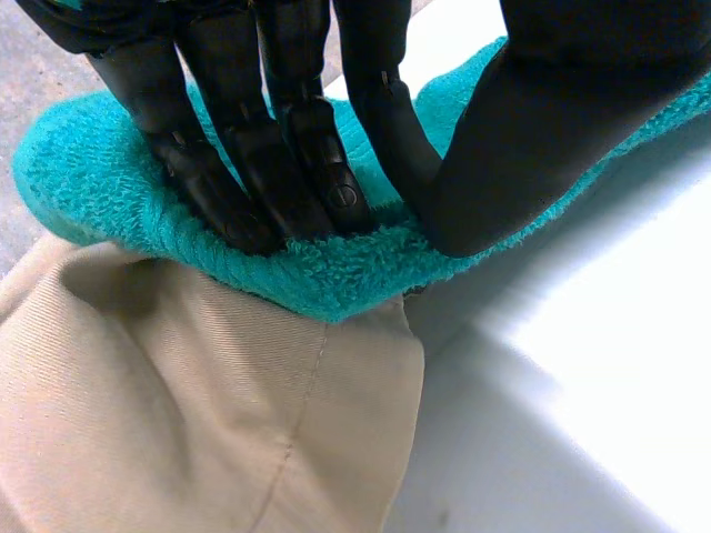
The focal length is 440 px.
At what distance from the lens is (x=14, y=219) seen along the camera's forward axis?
0.547 meters

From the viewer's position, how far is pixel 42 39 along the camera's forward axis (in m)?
0.503

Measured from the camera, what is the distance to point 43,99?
0.520m

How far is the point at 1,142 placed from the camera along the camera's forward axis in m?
0.516
